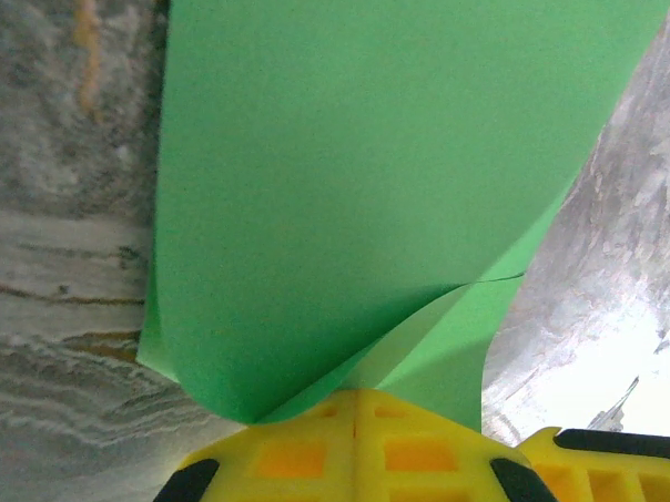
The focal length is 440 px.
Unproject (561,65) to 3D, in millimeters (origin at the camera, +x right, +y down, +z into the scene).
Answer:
(43, -35, 81)

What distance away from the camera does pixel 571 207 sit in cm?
12.0

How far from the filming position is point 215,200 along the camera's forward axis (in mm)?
49

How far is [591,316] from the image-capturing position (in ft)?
0.674

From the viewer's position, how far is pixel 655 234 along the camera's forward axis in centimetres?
20.5

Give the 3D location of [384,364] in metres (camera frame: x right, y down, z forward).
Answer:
(0.011, 0.024, 0.094)

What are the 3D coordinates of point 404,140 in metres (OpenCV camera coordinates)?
(0.010, -0.016, 0.064)

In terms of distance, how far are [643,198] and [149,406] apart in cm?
18.2

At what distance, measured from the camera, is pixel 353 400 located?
83 millimetres

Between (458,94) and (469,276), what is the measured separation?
45 millimetres

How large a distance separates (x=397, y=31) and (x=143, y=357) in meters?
0.052

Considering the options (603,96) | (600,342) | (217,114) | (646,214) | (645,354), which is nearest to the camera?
(217,114)

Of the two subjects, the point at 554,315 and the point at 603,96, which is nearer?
the point at 603,96

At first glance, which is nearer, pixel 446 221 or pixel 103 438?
pixel 103 438

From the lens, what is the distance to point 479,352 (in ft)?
0.402

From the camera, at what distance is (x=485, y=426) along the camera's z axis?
18.0 centimetres

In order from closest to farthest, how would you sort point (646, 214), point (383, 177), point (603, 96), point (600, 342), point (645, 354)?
point (383, 177) → point (603, 96) → point (646, 214) → point (600, 342) → point (645, 354)

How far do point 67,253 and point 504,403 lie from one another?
0.182 m

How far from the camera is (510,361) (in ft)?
0.514

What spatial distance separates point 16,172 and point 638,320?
0.383 metres

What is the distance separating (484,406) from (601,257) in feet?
0.241

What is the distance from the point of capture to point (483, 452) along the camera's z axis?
6.3 cm

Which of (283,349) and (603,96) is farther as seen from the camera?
(603,96)
